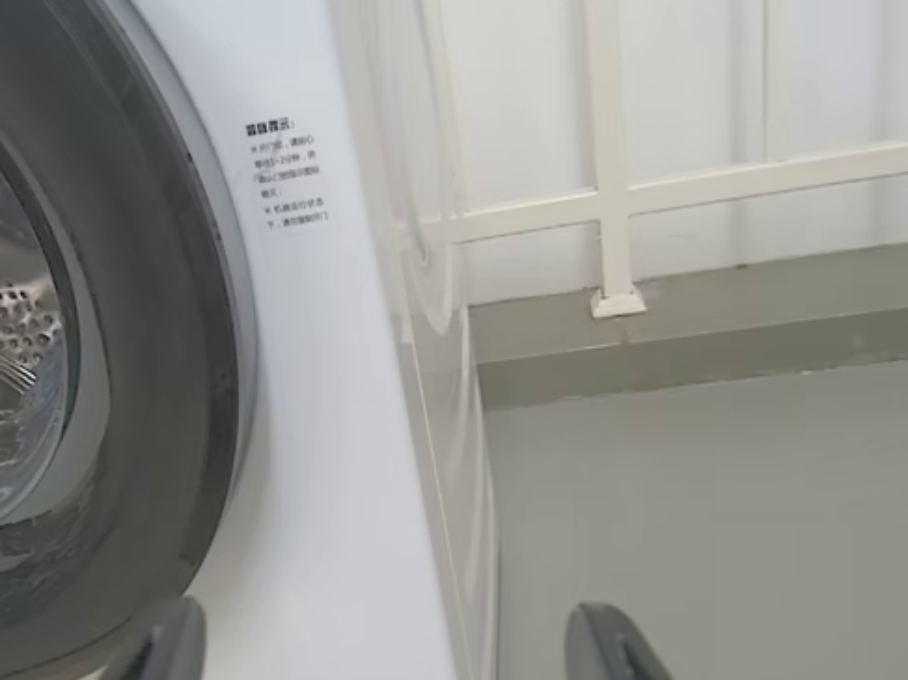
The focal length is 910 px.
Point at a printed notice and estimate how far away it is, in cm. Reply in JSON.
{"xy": [288, 168], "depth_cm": 39.5}
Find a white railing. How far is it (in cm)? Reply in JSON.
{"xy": [619, 196], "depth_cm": 114.1}
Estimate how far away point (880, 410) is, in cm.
104.0
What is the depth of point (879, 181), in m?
1.19
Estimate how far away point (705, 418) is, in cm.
110.9
